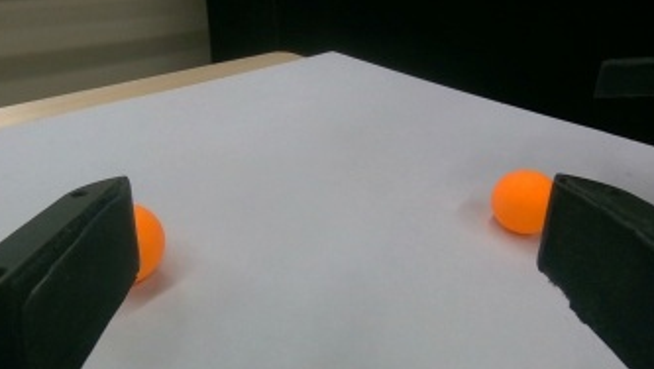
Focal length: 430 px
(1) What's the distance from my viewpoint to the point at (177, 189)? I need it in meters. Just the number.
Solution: 0.29
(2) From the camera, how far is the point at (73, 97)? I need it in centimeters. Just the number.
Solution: 45
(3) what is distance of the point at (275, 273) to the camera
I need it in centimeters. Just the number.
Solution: 23
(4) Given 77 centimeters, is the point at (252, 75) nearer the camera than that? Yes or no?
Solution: Yes
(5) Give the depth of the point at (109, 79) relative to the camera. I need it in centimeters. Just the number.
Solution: 146
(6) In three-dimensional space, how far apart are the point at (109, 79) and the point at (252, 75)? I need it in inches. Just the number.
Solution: 48
